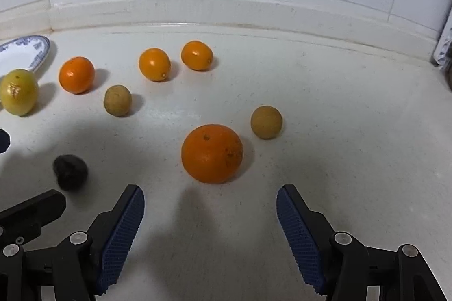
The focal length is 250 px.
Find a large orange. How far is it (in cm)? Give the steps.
Pixel: (211, 153)
Opposite edges: (180, 151), (243, 156)
Apparent size = sqrt((243 - 180)**2 + (156 - 151)**2) = 63 px
Physical size ~ 4.0 cm
Distance = focal length * physical size / apparent size = 250 * 4.0 / 63 = 15.9 cm
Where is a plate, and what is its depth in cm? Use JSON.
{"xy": [38, 46], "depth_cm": 30.9}
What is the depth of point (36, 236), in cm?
9.2
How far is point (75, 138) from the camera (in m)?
0.20
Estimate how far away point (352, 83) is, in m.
0.26
